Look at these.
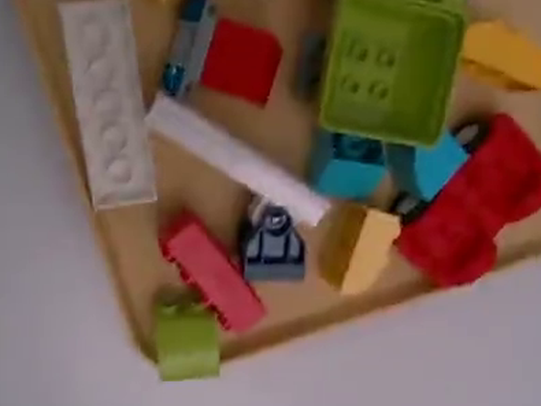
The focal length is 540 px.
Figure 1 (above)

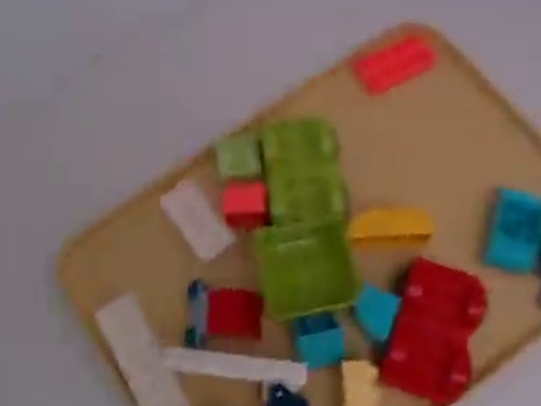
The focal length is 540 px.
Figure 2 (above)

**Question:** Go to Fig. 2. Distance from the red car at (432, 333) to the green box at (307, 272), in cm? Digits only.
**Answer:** 9.7

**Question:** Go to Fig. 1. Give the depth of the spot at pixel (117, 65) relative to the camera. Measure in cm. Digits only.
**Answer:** 25.2

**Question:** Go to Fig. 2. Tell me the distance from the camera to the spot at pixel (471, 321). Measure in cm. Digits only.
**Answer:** 38.1

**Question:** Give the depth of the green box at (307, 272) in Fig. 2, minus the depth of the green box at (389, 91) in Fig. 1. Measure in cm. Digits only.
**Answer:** 11.1

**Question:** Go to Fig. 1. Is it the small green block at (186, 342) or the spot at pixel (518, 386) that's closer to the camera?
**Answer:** small green block at (186, 342)

